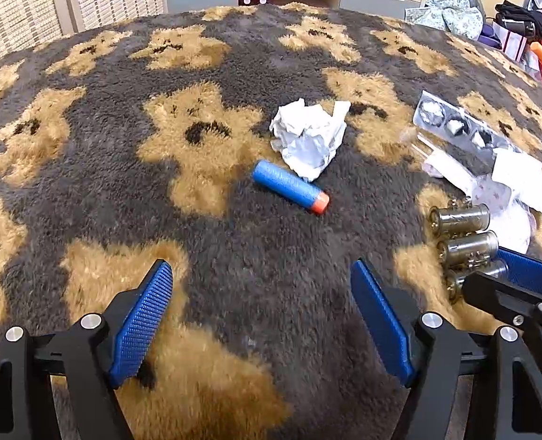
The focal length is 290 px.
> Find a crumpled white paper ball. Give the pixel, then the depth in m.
x=309, y=140, 0.155 m
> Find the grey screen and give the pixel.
not in view
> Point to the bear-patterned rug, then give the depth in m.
x=122, y=176, 0.167 m
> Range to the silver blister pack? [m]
0.195
